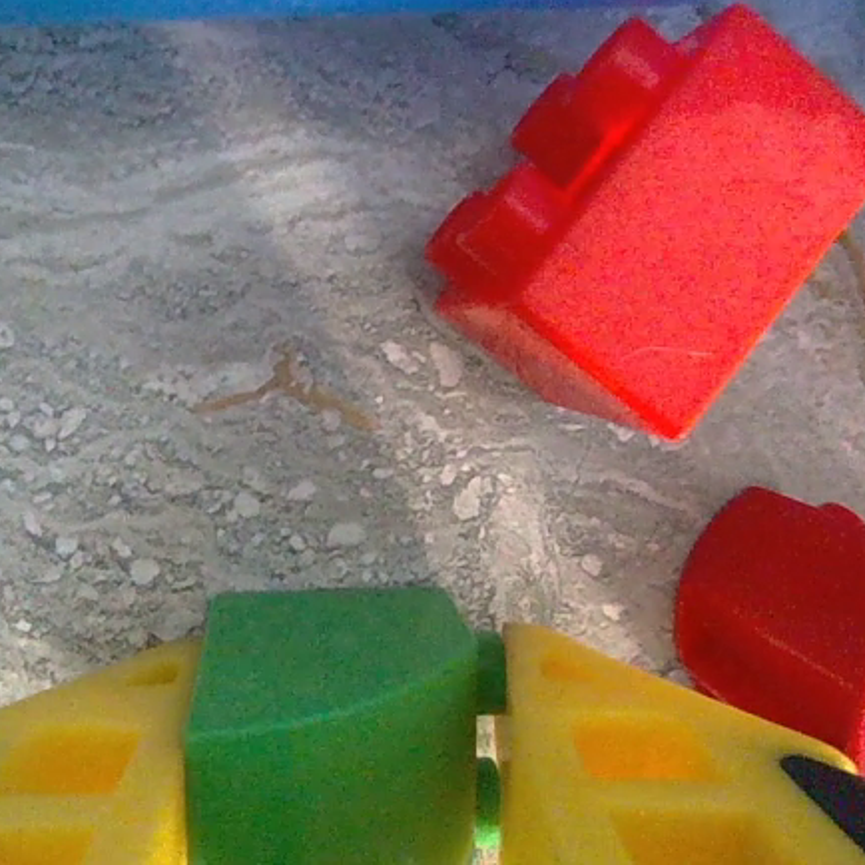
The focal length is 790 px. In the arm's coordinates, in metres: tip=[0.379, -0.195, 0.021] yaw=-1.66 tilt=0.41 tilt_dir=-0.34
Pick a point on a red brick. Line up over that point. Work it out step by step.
Red brick: at (668, 218)
Where the gripper would land: (349, 682)
Gap right in the image: about 0.024 m
Gap up in the image: about 0.050 m
Image right, in the arm's axes = (cos(yaw), sin(yaw)) = (cos(-1.66), sin(-1.66)) = (-0.089, -0.996)
Image up, in the arm's axes = (-sin(yaw), cos(yaw)) = (0.996, -0.089)
Move = gap right * image right + gap up * image up = 0.024 * (-0.089, -0.996) + 0.050 * (0.996, -0.089) = (0.048, -0.028) m
Goal = tip + move = (0.379, -0.195) + (0.048, -0.028) = (0.427, -0.223) m
Distance to move = sqrt(0.048^2 + (-0.028)^2) = 0.056 m
Lined up to begin with (within 0.02 m)? 0.056 >= 0.02, so no
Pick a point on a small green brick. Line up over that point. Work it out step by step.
Small green brick: at (329, 696)
Where the gripper would land: (349, 682)
Gap right in the image: about -0.004 m
Gap up in the image: about 0.009 m
Image right, in the arm's axes = (cos(yaw), sin(yaw)) = (cos(-1.66), sin(-1.66)) = (-0.089, -0.996)
Image up, in the arm's axes = (-sin(yaw), cos(yaw)) = (0.996, -0.089)
Move = gap right * image right + gap up * image up = -0.004 * (-0.089, -0.996) + 0.009 * (0.996, -0.089) = (0.009, 0.003) m
Goal = tip + move = (0.379, -0.195) + (0.009, 0.003) = (0.388, -0.192) m
Distance to move = sqrt(0.009^2 + 0.003^2) = 0.009 m
Lined up to begin with (within 0.02 m)? 0.009 < 0.02, so yes
